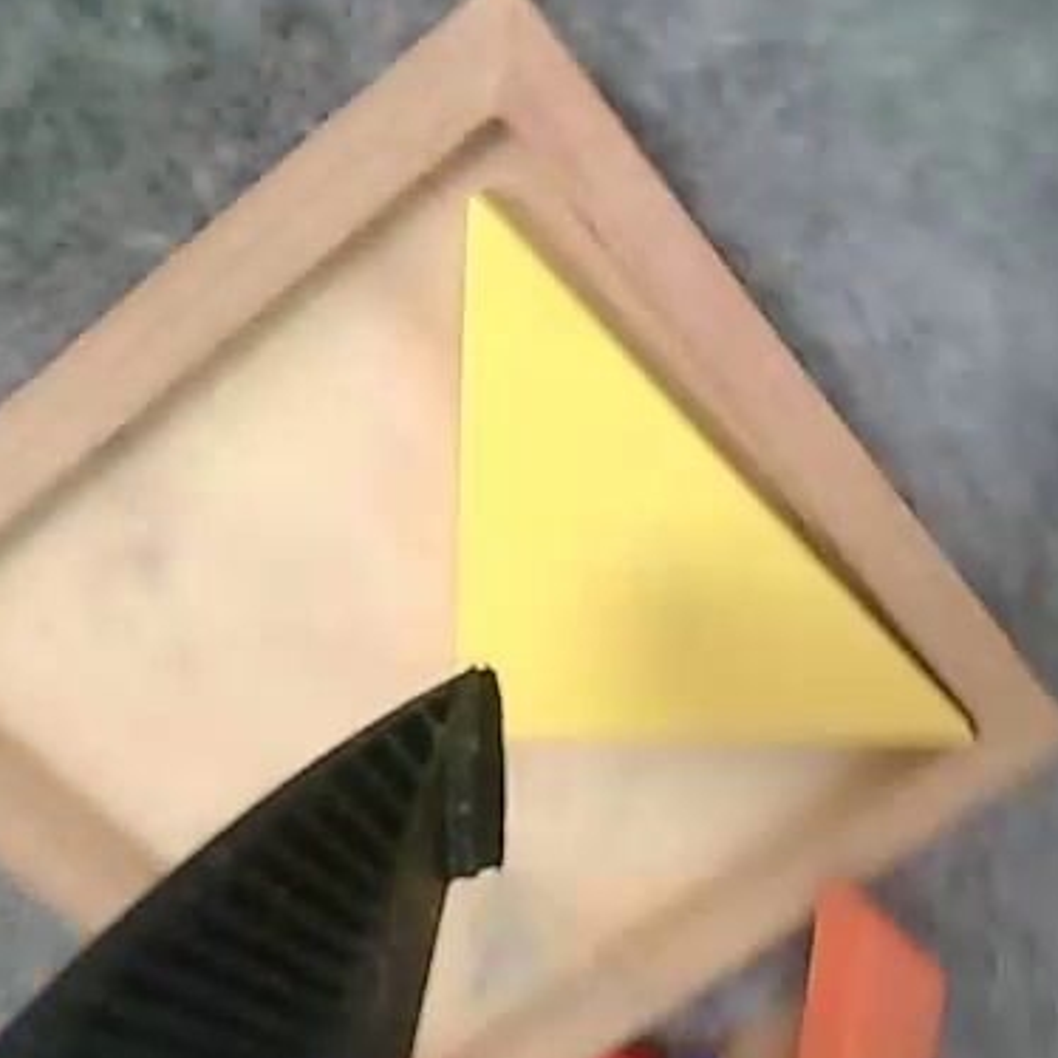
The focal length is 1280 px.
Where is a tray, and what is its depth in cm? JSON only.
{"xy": [140, 323], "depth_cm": 15.0}
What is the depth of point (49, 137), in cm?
14.6
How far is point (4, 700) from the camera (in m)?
0.169
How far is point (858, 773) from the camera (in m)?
0.177
